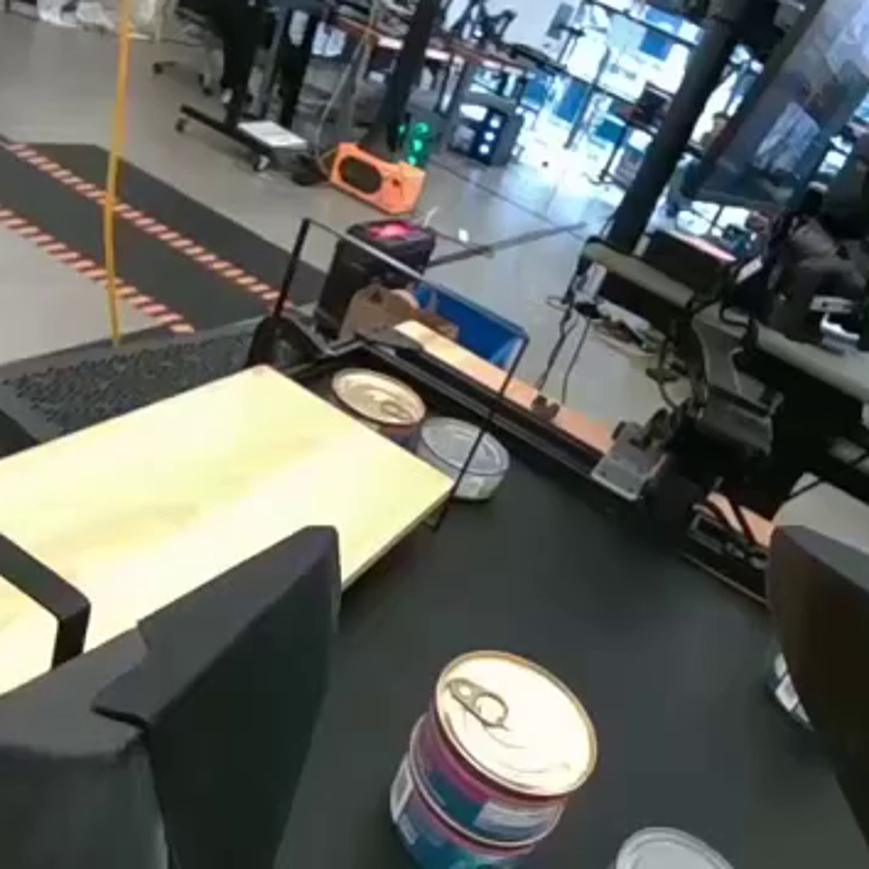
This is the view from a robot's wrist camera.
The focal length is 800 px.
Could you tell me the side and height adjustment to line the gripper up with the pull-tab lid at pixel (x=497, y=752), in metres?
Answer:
Left by 0.000 metres, down by 0.212 metres.
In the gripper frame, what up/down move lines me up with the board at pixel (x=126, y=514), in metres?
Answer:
Down by 0.146 metres.
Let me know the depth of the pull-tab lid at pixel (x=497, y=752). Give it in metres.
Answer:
0.372 metres.
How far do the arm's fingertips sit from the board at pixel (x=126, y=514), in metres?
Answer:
0.412 metres.
